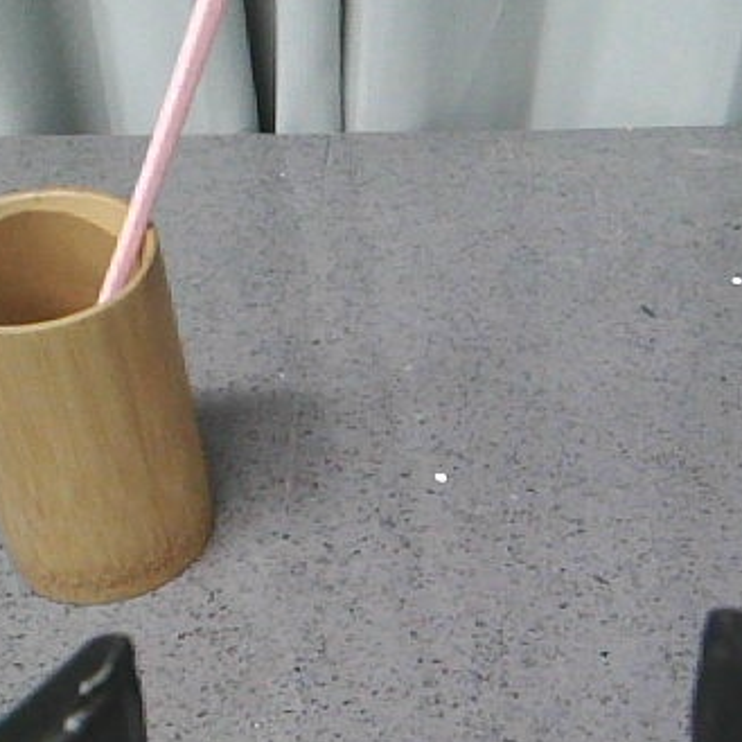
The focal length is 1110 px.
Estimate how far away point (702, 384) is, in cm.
50.2
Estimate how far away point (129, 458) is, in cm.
36.9
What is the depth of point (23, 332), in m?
0.32
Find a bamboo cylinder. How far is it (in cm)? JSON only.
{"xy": [68, 393], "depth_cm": 34.1}
